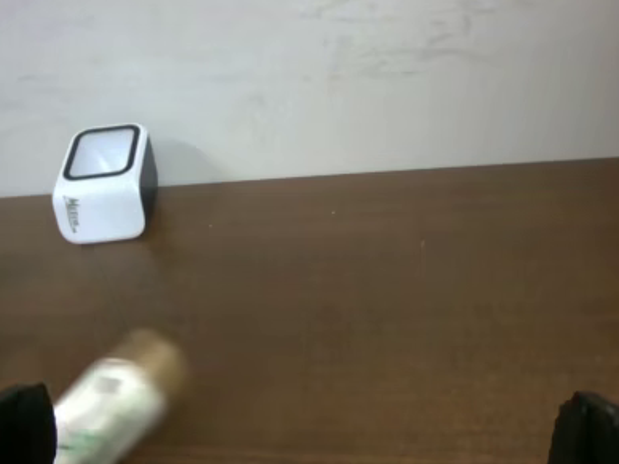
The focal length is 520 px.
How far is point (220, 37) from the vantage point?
0.560 metres

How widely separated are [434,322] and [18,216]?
50.7 cm

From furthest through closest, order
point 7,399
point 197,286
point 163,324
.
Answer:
point 197,286 > point 163,324 > point 7,399

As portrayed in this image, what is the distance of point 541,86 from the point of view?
577mm

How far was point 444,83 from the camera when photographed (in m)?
0.577

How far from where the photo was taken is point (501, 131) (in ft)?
1.975

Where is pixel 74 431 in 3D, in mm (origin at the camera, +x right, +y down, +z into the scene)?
(-121, 103, 262)

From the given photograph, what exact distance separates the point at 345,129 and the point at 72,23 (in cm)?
32.6

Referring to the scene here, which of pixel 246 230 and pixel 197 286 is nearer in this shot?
pixel 197 286

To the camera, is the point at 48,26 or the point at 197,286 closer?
the point at 197,286

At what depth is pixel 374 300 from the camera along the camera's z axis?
16.12 inches

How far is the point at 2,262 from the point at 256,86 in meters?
0.327

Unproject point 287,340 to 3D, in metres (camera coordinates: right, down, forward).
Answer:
(-0.016, 0.079, 0.378)

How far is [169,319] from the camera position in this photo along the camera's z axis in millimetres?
410

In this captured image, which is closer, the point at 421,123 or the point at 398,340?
the point at 398,340

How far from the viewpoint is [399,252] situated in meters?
0.468

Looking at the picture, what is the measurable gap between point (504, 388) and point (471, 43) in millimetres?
383

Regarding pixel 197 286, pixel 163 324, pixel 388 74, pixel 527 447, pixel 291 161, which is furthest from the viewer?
pixel 291 161

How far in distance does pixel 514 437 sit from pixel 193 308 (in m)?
0.251

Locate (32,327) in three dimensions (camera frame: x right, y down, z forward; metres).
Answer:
(-0.227, 0.078, 0.415)

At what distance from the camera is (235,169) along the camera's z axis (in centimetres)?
63.7

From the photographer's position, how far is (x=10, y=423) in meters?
0.082

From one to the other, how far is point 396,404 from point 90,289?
292 mm
